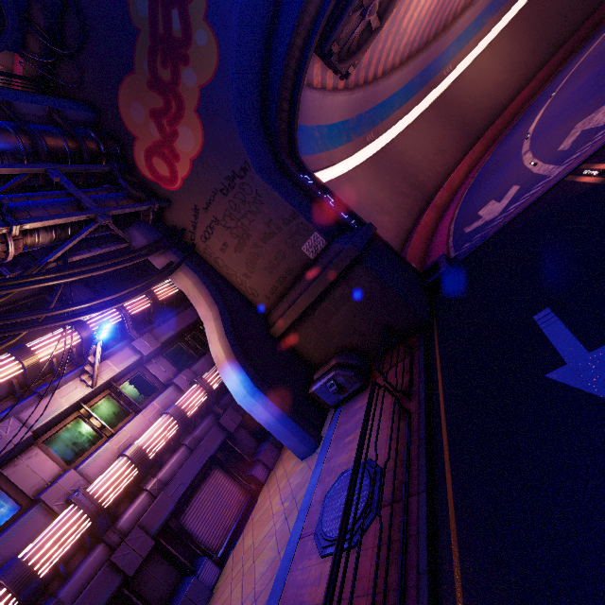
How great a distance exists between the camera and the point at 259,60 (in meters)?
11.4

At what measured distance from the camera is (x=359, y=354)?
38.1ft

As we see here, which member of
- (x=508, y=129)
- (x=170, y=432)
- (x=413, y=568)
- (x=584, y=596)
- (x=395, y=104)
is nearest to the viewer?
(x=584, y=596)

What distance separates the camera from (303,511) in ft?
26.5

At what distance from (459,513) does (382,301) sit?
282 inches

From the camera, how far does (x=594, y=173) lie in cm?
936

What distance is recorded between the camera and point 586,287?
617 centimetres

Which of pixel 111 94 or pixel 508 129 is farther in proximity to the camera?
pixel 508 129

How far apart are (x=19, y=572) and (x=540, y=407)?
11125 millimetres

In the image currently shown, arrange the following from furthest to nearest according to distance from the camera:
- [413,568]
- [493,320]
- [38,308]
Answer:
[38,308], [493,320], [413,568]

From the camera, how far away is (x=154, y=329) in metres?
13.7

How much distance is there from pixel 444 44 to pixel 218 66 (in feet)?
107

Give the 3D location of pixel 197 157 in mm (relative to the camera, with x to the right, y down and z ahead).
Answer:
(-4100, -5644, 11766)

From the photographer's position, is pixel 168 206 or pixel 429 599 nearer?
pixel 429 599

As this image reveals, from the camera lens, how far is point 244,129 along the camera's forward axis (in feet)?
36.8

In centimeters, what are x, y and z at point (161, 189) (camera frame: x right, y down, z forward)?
(-602, -481, 1289)

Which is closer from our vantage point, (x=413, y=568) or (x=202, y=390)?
(x=413, y=568)

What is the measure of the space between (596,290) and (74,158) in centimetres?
1577

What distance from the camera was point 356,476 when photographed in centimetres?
513

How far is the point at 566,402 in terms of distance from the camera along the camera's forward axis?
4727mm

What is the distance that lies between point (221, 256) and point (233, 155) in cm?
409

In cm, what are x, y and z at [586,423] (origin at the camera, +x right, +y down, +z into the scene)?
(400, 171, 426)

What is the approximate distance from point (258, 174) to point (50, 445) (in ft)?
36.8
